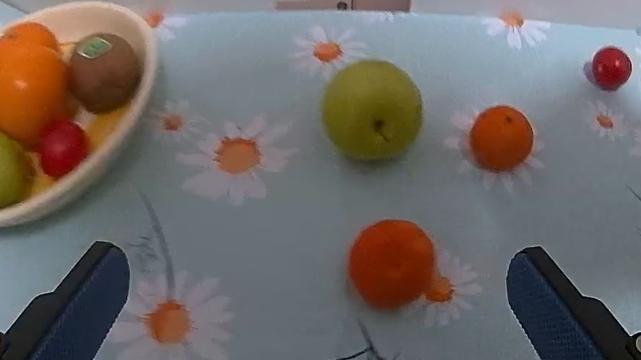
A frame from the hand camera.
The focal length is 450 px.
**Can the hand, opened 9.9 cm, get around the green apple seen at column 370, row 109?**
Yes.

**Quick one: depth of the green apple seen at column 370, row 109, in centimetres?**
Estimated at 22.0 cm.

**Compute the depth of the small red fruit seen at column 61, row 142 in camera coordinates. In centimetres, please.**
22.5 cm, roughly.

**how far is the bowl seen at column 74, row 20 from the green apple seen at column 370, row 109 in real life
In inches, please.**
Around 9.8 in.

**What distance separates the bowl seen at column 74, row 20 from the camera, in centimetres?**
I'd say 31.2 cm.

